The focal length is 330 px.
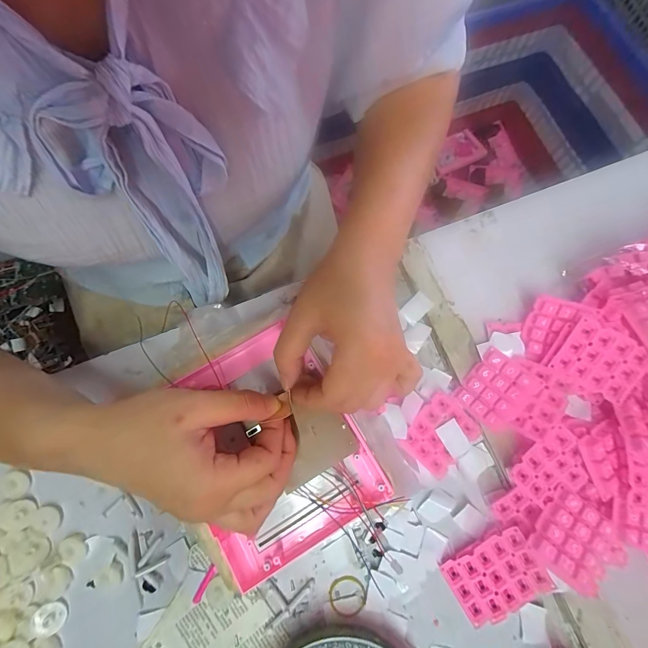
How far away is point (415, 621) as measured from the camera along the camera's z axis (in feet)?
0.880

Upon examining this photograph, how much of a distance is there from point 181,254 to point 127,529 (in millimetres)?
237

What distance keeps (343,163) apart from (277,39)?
0.166 meters

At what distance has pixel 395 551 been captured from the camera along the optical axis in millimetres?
274

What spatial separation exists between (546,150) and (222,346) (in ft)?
3.892

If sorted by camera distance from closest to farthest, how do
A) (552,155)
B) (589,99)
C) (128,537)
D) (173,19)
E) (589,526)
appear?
(173,19)
(589,526)
(128,537)
(589,99)
(552,155)

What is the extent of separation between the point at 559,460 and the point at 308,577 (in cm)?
22.8

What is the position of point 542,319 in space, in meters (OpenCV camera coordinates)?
(0.195, -0.004, 0.291)

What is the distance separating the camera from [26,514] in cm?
27.6

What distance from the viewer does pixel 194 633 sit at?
26.5 centimetres

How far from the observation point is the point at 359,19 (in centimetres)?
20.6

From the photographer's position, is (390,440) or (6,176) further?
(390,440)

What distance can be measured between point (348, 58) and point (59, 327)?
2.115ft

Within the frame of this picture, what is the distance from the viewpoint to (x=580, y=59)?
0.840 meters

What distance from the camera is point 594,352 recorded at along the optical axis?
0.269m

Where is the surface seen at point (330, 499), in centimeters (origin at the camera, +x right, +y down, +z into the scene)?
(0.5, 13.5, 25.2)

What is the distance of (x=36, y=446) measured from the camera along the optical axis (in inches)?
6.99

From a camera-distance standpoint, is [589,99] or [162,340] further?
[589,99]

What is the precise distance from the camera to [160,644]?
0.862 ft

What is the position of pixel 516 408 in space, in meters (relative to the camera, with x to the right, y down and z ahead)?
(0.160, 0.070, 0.272)

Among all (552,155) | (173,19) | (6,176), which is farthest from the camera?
(552,155)

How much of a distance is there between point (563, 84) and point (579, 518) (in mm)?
1130
